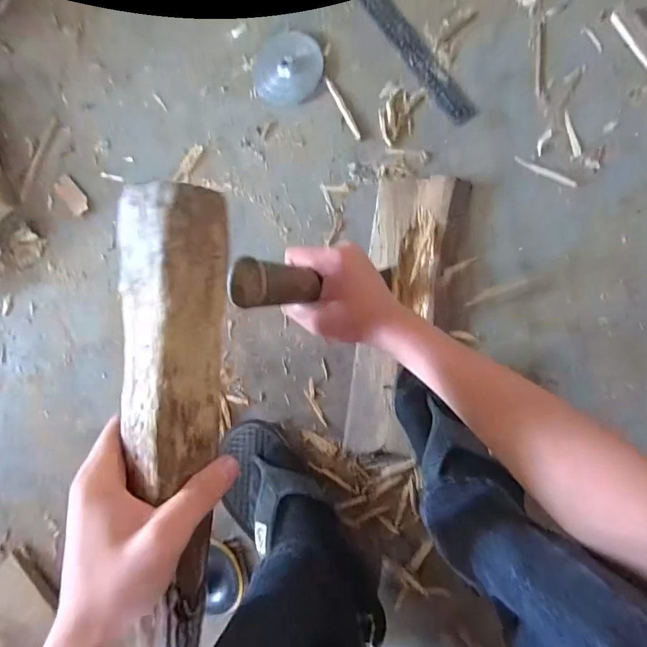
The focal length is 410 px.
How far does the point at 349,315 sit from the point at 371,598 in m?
0.342

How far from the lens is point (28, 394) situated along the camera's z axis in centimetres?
57.5

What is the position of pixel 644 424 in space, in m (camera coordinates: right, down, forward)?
(0.360, 0.114, 0.462)

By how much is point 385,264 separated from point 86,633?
0.418 metres

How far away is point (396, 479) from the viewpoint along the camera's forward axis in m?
0.498

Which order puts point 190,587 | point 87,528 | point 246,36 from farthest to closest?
1. point 246,36
2. point 190,587
3. point 87,528

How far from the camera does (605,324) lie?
473 millimetres

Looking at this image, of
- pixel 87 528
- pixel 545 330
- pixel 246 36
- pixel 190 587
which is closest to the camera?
pixel 87 528

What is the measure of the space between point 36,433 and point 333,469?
16.48 inches

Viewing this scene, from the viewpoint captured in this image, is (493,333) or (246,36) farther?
(246,36)

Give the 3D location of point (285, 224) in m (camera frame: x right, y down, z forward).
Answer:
(-0.050, -0.129, 0.538)

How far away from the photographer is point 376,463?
0.502 m

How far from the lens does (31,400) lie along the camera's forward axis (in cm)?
57.5

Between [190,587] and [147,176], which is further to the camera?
[147,176]

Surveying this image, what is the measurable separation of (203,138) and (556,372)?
535 mm

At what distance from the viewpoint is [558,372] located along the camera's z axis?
1.551ft

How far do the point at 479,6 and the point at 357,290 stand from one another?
1.456 feet

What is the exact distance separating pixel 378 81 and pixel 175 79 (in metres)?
0.280

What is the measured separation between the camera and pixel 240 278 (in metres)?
0.280

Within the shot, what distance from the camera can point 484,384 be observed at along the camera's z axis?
11.64 inches

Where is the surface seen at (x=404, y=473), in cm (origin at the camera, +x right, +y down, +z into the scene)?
(9.8, 18.1, 49.8)

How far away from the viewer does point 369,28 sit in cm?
53.3

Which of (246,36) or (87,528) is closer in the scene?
(87,528)
